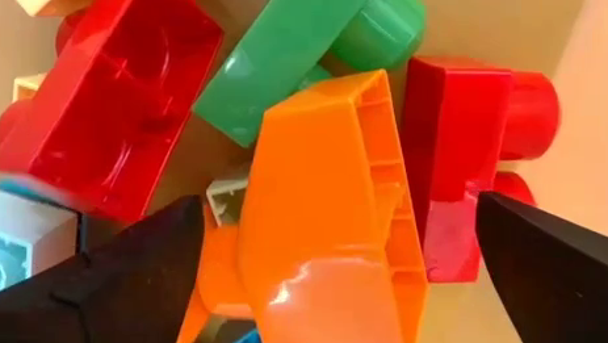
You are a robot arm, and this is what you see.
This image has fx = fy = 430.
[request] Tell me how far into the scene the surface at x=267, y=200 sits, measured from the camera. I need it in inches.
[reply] Somewhere near 3.7 inches.
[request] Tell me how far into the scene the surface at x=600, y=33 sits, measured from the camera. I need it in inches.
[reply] Somewhere near 5.2 inches.
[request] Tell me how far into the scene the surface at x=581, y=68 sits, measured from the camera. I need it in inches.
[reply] Somewhere near 5.4 inches.
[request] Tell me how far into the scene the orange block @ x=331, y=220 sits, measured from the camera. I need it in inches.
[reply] Somewhere near 3.6 inches.
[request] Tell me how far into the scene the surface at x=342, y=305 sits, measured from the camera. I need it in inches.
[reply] Somewhere near 3.8 inches.
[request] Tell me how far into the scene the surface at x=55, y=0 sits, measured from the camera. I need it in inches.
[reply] Somewhere near 4.5 inches.
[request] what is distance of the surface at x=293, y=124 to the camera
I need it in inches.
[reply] Estimated at 3.4 inches.
